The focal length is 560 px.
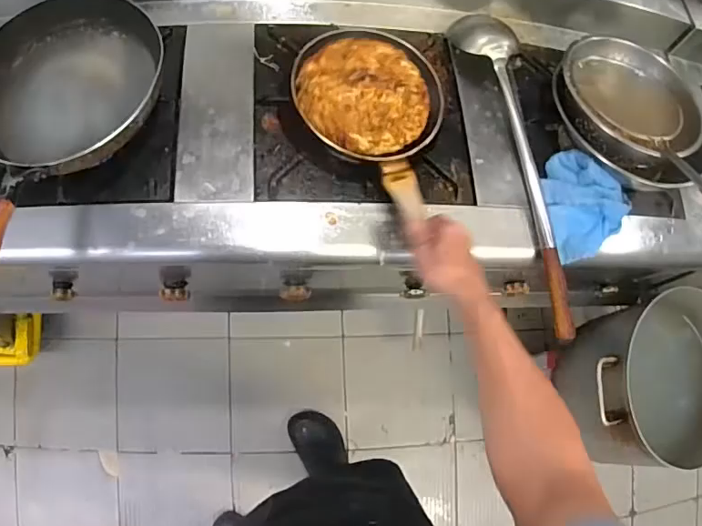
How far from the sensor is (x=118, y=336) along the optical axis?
1.343 meters

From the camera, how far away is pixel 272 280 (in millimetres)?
814

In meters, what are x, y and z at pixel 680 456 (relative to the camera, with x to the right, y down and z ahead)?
(0.605, 0.333, 0.836)

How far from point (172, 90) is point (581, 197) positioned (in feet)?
1.935

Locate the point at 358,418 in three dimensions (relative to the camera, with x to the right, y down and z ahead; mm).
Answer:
(23, 400, 1409)

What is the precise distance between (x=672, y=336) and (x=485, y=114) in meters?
0.657

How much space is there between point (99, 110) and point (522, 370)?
590 millimetres

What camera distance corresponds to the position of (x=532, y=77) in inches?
33.00

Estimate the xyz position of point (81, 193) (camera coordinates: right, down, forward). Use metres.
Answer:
(-0.350, -0.095, 0.669)

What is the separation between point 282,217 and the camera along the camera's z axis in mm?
1553

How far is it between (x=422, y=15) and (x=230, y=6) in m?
0.301

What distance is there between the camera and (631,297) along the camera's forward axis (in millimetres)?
1034

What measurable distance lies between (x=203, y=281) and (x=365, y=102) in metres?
0.357

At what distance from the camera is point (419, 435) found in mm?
1400

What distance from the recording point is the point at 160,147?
0.702 m

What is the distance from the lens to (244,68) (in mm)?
761

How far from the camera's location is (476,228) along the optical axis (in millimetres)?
740
